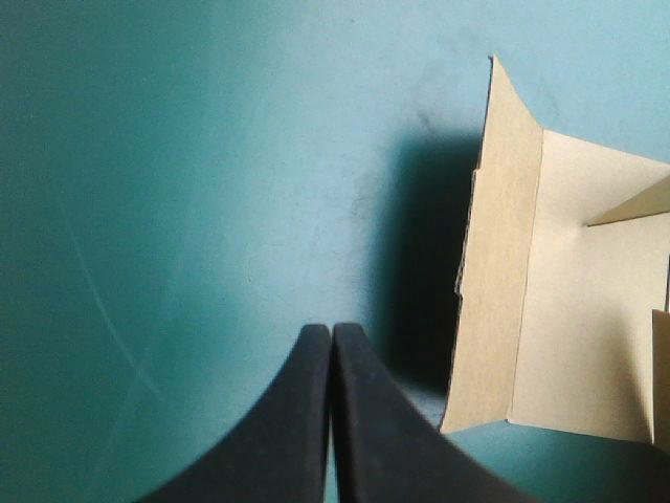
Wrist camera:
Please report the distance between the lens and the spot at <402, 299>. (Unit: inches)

11.3 inches.

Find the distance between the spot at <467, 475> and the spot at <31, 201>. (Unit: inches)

9.6 inches.

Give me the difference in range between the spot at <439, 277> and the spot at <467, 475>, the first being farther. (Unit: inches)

9.0 inches.

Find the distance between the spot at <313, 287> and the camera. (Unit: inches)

10.8 inches.

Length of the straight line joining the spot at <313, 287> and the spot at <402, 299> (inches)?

2.0 inches.

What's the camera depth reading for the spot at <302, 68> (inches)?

11.1 inches.

